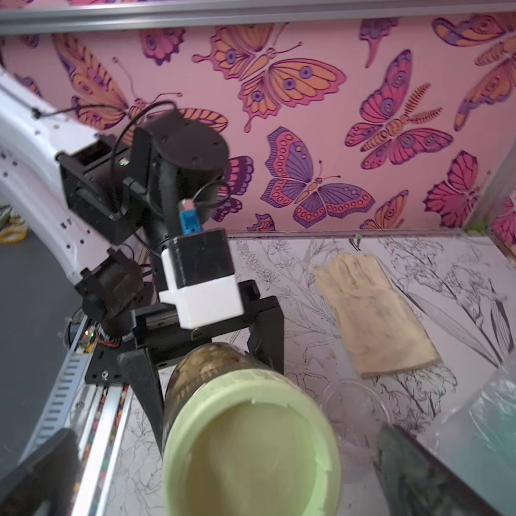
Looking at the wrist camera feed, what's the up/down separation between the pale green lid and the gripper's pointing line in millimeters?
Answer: down 57
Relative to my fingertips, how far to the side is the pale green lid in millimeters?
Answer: right 11
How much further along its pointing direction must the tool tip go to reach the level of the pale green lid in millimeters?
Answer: 31
